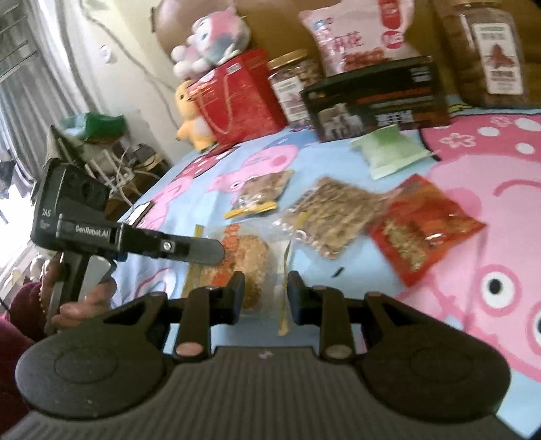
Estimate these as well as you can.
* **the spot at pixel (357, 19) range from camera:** 12.8 in
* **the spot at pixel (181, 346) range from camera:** 2.2 in
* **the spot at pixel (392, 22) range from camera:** 11.5 in
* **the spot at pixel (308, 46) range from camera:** 18.0 in
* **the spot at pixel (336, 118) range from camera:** 12.5 in
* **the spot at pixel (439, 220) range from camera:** 5.3 in
